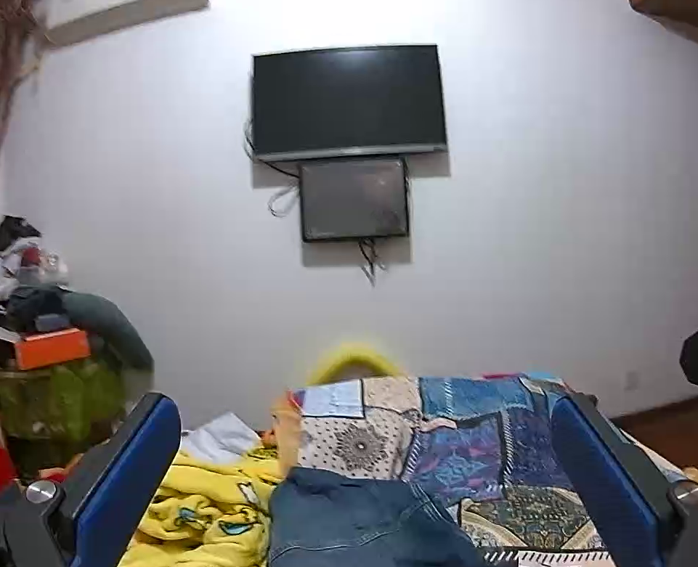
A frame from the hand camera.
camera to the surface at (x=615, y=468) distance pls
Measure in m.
The camera is 0.082 metres from the surface at (x=615, y=468).
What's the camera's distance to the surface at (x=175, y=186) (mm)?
Approximately 1671 millimetres.
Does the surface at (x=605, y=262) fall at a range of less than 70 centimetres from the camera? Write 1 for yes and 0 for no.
0
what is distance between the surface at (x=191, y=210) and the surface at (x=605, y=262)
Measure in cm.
Straight line: 173.7 centimetres.
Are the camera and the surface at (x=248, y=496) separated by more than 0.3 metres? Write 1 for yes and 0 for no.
1
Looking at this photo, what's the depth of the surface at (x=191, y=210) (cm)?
The camera is 168.1 centimetres from the surface at (x=191, y=210).
